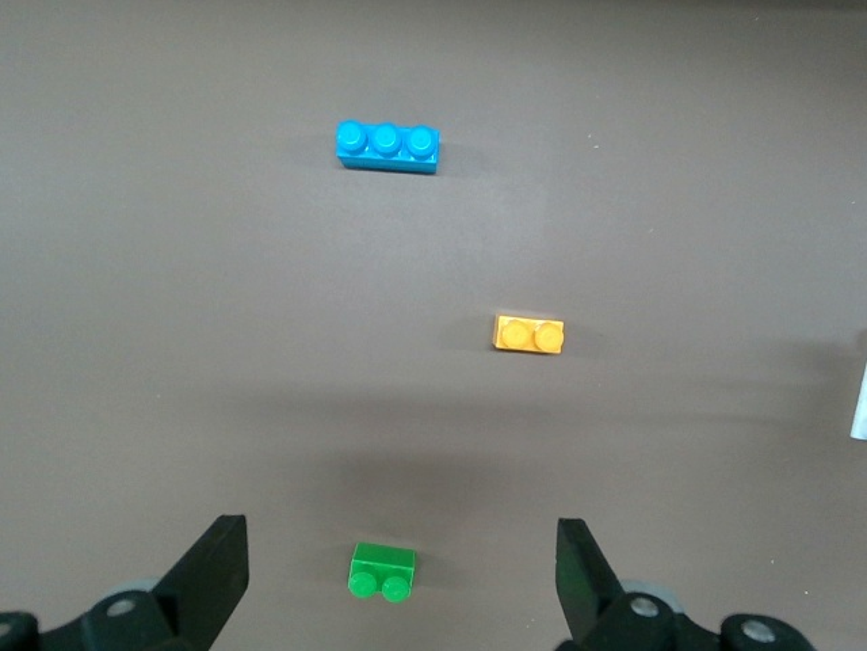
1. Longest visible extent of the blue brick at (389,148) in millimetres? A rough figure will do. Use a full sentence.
The overall length of the blue brick at (389,148) works out to 93 millimetres.
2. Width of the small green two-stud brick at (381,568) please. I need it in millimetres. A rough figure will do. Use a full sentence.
The small green two-stud brick at (381,568) is roughly 61 millimetres across.
